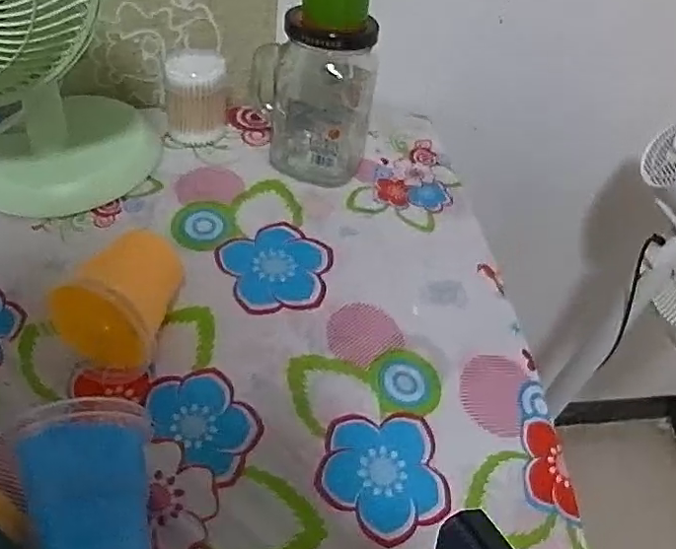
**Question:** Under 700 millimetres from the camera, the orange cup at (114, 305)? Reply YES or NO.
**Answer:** YES.

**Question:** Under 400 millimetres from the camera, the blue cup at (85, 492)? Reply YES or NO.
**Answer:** YES.

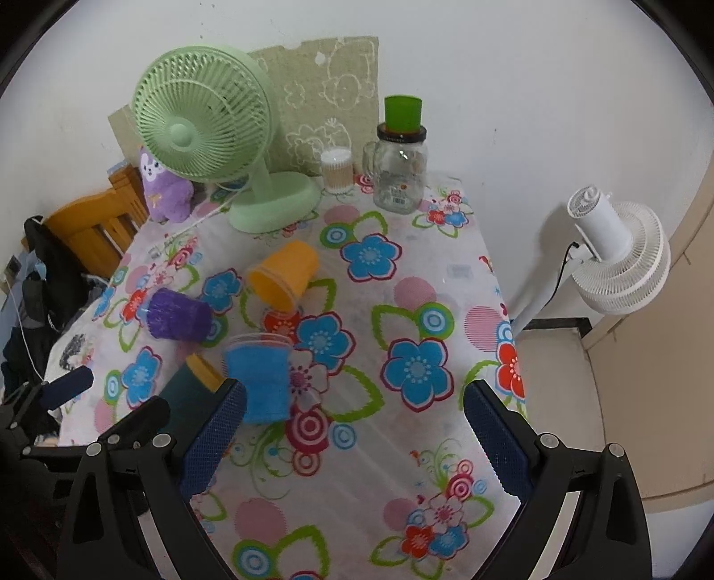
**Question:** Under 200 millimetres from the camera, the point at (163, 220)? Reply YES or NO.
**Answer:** NO.

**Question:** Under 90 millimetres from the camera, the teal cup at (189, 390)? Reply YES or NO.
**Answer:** NO.

